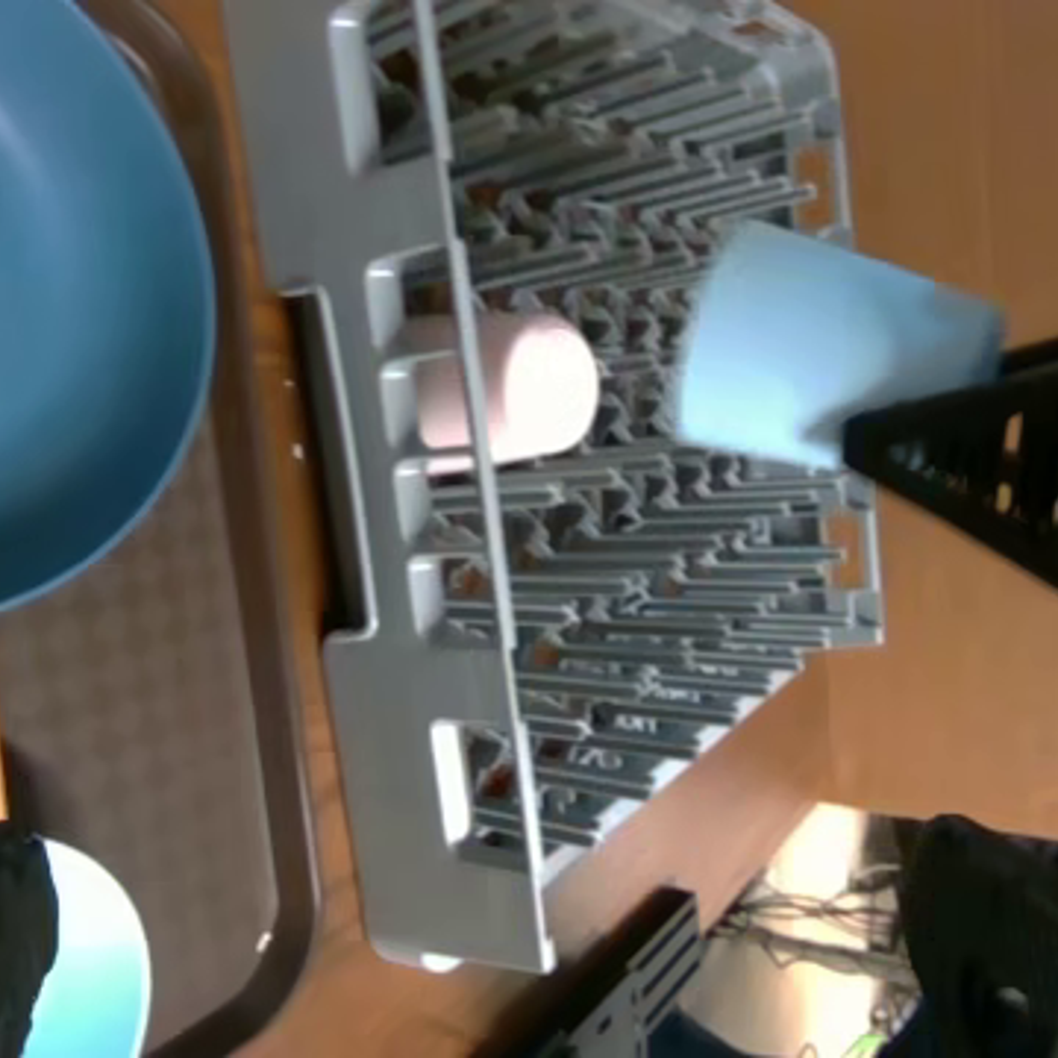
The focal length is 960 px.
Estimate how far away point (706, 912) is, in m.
0.74
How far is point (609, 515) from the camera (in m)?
0.60
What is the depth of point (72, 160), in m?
0.32
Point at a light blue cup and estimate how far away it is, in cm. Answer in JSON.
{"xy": [833, 336], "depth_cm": 28.3}
